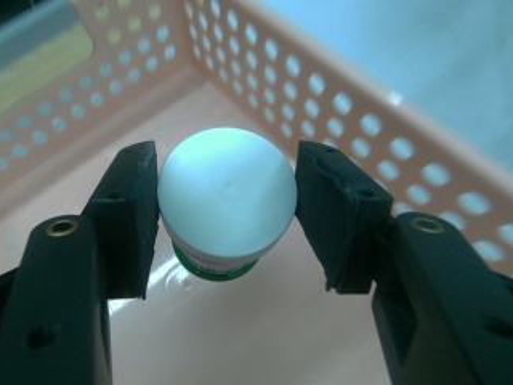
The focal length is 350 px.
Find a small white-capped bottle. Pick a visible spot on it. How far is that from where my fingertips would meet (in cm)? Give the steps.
Where the fingertips would meet: pixel (224, 178), depth ≈ 10.8 cm
Small white-capped bottle: pixel (226, 210), depth ≈ 9.5 cm
Forward = object depth - fingertip depth = 9.5 - 10.8 = -1.3 cm
Right of the fingertips ≈ 0.0 cm
Down from the fingertips ≈ 0.9 cm
Straight-line distance = √(forward² + right² + down²) = √((-1.3)² + 0.0² + 0.9²) = 1.6 cm
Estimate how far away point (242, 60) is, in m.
0.196
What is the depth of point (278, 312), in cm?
17.9
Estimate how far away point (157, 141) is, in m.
0.235
